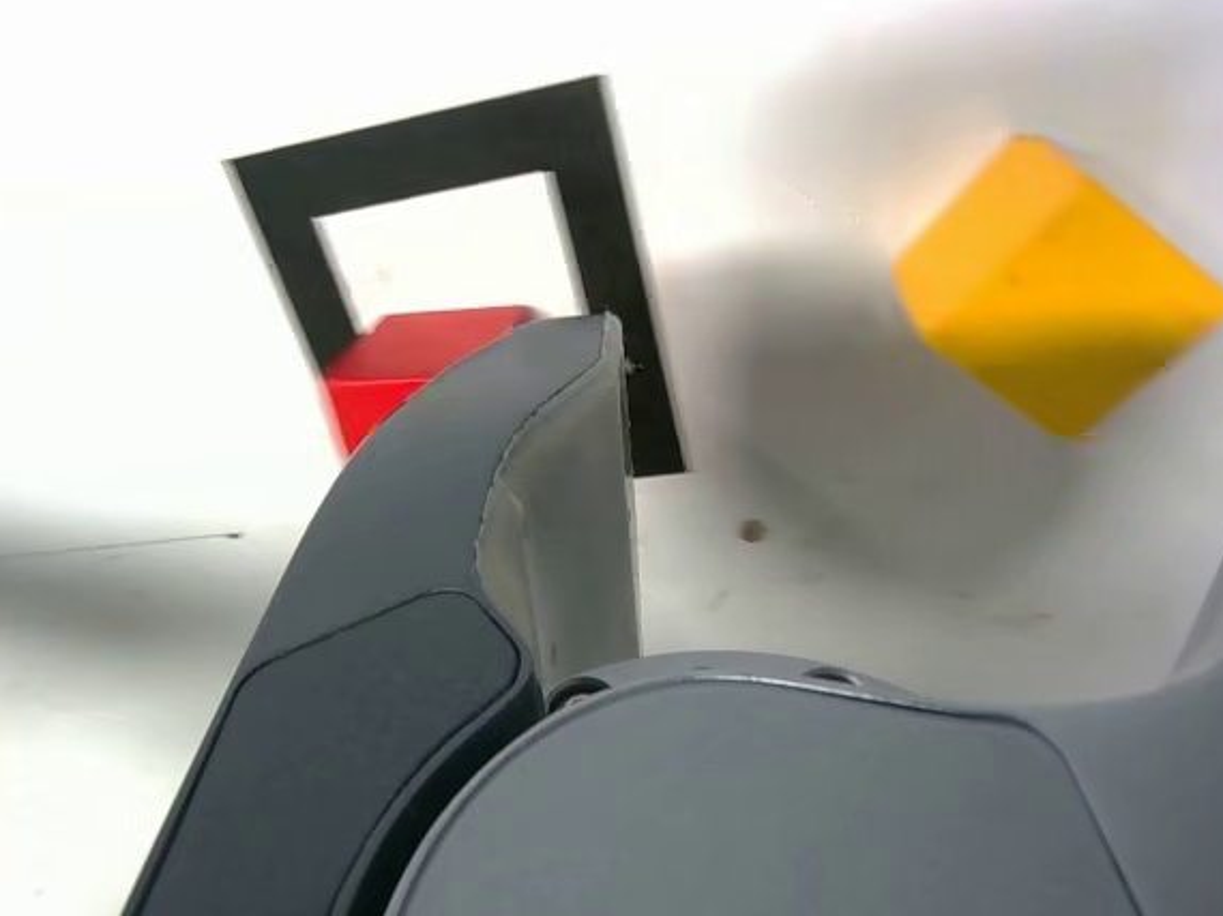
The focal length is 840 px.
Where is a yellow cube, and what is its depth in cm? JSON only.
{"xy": [1037, 282], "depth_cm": 15.4}
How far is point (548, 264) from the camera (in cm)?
20.9
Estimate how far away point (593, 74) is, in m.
0.185
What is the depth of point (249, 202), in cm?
21.1
